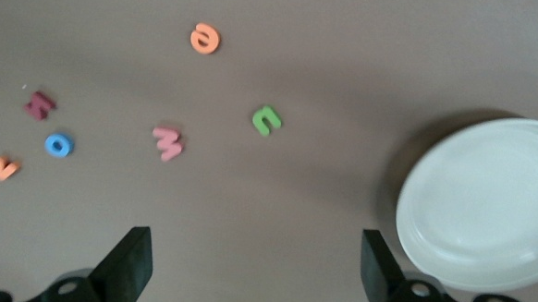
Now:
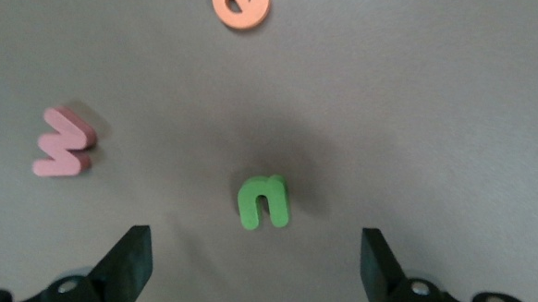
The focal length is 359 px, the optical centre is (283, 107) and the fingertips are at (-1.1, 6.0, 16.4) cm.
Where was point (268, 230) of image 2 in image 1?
[275, 131]
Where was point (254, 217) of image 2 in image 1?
[265, 128]
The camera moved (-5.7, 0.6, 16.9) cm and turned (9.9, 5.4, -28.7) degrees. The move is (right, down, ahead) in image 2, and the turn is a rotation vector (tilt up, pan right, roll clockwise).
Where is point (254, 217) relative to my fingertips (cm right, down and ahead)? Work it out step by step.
In image 1: (265, 128)
Lens distortion: small
With the camera's turn undone = (265, 128) rotated by (-9.9, -5.4, 28.7) degrees = (208, 169)
Disparity in y = 169 - 217 = -48 px
Pixels from centre = 169 - 107 = 62 px
Depth = (focal length * move down - pixels from centre * move ahead) / disparity = (359 * 0.6 - 62 * 16.9) / (-48) = (215.4 - 1047.8) / (-48) = -832.4 / (-48) = 17.3 cm
Right of the camera = (x - centre x) * depth / focal length = (254 - 283) * 17.3 / 359 = -1.4 cm
Down from the camera = (y - centre y) * depth / focal length = (217 - 107) * 17.3 / 359 = 5.3 cm
Offset = (right, down, depth) - fingertips = (-1.4, 5.3, 17.3) - (-1.1, 6.0, 16.4) = (-0.3, -0.7, 0.9) cm
Would the fingertips close on that exact spot? maybe
